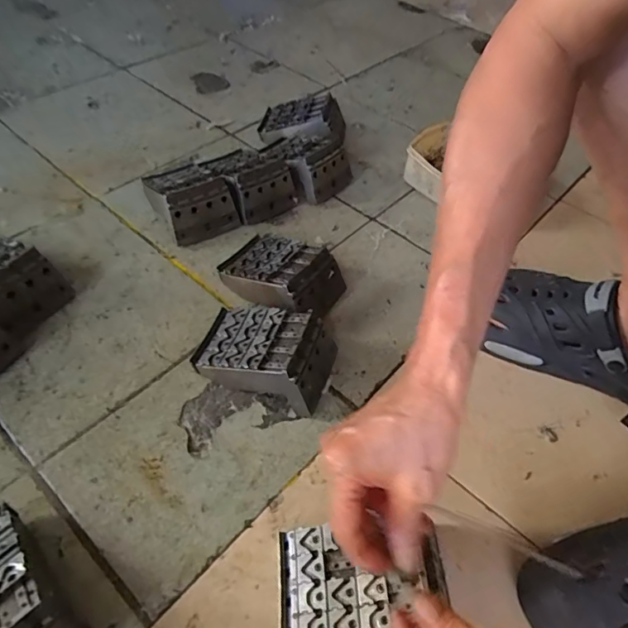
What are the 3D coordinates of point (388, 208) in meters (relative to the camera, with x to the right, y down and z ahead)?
(0.111, -0.157, 0.715)

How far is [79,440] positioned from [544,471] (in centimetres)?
45.1

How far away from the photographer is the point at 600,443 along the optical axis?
49.5 cm

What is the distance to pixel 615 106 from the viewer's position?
14.94 inches

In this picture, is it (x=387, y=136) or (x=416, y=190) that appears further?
(x=387, y=136)

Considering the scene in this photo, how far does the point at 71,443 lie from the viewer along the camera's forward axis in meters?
0.46

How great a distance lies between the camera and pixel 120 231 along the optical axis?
2.114 feet

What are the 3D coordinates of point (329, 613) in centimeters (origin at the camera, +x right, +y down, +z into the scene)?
(1.2, 21.9, 35.4)

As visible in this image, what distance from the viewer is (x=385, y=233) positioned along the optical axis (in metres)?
0.68

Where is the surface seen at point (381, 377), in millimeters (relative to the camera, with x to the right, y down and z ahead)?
(73, 69, 525)

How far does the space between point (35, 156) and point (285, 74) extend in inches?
19.73

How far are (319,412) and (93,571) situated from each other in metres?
0.24

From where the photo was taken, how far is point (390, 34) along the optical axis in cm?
123.1

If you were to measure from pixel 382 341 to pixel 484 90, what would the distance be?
29.6cm

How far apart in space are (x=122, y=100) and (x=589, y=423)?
87.1 cm

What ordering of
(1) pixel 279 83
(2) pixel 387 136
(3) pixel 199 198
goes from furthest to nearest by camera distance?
(1) pixel 279 83 > (2) pixel 387 136 > (3) pixel 199 198

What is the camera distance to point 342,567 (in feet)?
1.22

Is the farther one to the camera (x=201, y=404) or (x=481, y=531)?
(x=201, y=404)

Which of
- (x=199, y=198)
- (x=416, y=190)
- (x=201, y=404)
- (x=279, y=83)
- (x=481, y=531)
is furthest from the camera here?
(x=279, y=83)

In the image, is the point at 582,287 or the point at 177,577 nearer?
the point at 177,577

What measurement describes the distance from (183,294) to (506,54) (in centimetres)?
41.5

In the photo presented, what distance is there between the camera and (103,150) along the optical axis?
747 mm

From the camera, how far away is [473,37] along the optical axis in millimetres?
1143
